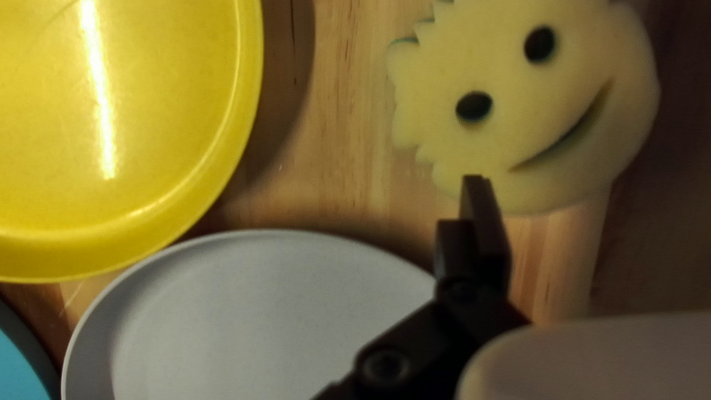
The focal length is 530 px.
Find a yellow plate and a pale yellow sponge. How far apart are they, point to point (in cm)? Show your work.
Yellow plate: pixel (90, 43), depth: about 23.3 cm
Pale yellow sponge: pixel (523, 71), depth: about 19.5 cm
Difference in the image plane: about 18.2 cm
Depth difference = 23.3 - 19.5 = 3.8 cm
Straight-line distance = sqrt(difference in the image plane^2 + depth difference^2) = sqrt(18.2^2 + 3.8^2) = 18.6 cm
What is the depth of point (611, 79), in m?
0.195
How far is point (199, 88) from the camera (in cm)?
23.8
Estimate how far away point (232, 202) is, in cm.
26.3
